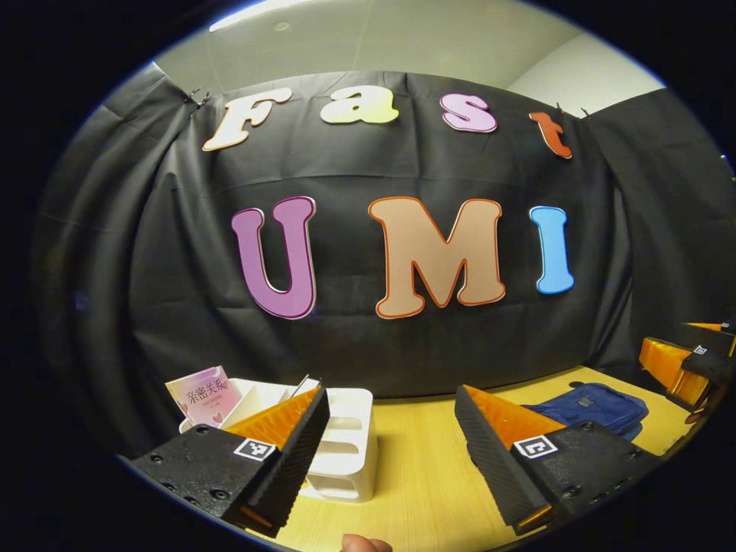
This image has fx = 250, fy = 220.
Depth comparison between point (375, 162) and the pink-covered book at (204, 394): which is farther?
It's point (375, 162).
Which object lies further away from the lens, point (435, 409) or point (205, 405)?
Point (435, 409) is further away.
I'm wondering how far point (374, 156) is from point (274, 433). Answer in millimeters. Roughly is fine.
roughly 650 mm
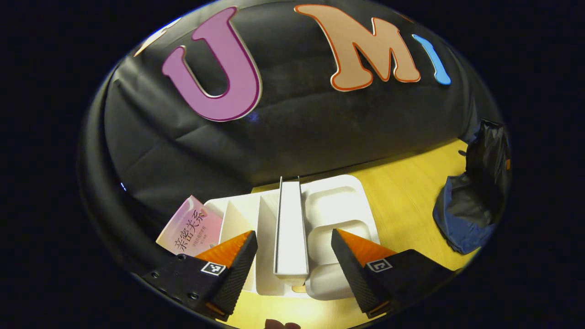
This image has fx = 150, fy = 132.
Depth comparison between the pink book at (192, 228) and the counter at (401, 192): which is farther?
It's the counter.
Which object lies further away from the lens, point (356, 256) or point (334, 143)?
Point (334, 143) is further away.
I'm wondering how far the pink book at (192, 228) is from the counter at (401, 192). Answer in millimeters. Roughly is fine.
roughly 559 mm
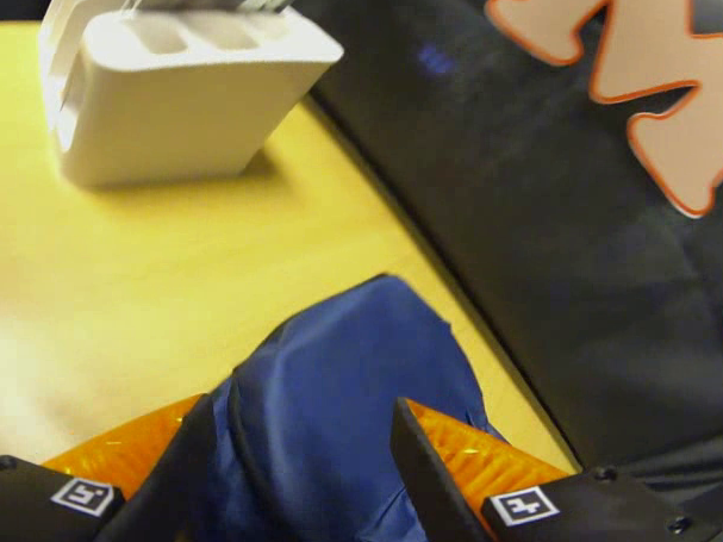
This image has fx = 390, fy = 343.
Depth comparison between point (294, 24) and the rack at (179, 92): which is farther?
It's point (294, 24).
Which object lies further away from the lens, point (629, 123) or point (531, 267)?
Point (531, 267) is further away.
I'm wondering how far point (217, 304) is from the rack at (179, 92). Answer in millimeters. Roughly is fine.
roughly 163 mm
